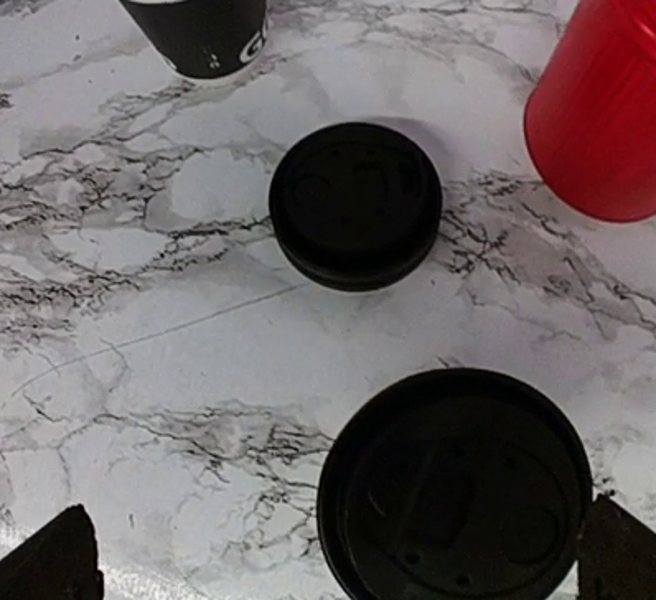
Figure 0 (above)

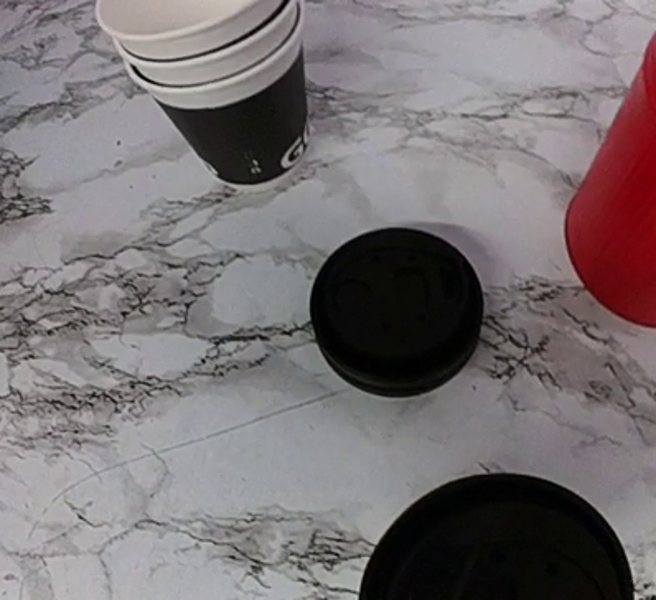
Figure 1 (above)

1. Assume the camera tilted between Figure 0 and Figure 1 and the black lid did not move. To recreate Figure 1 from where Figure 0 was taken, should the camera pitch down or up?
Up
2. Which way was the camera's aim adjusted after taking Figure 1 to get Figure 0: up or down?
Down
